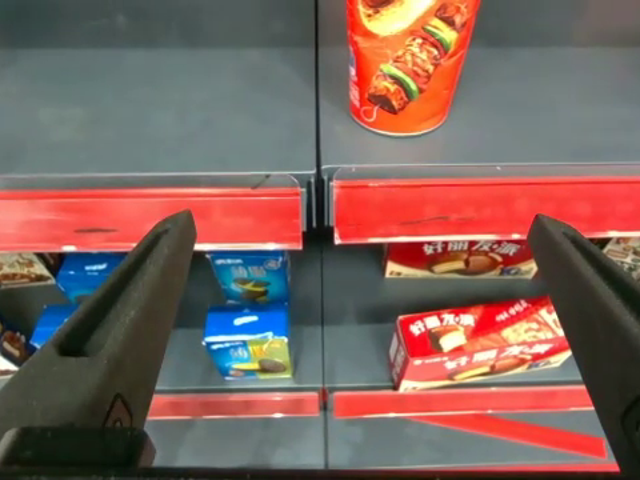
Depth-wise, point [563, 36] or point [122, 279]: which comes first?
Answer: Point [122, 279] is in front.
What's the front-to-back distance from point [331, 94] to point [478, 288], relative to the camera?
Answer: By about 0.352m.
Under 0.1m from the camera, point [363, 35]?
Answer: No.
